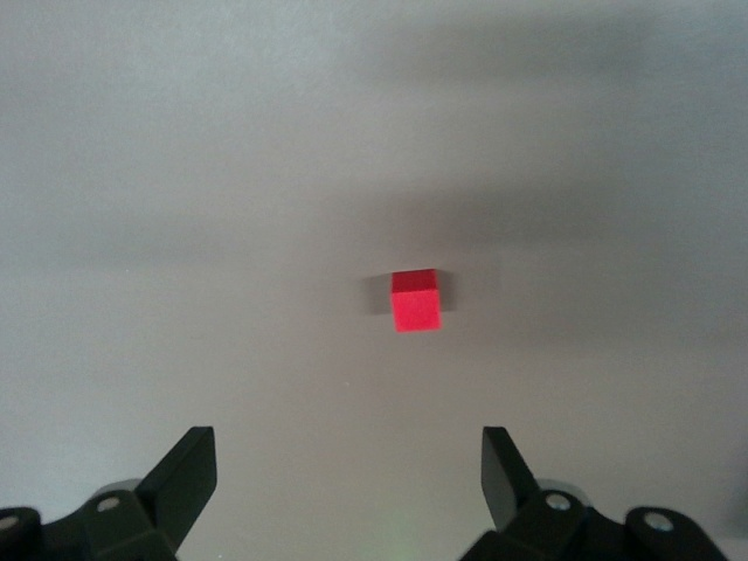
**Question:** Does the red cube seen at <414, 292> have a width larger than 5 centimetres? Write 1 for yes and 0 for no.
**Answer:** 0

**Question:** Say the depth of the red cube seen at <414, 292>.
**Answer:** approx. 13.2 inches

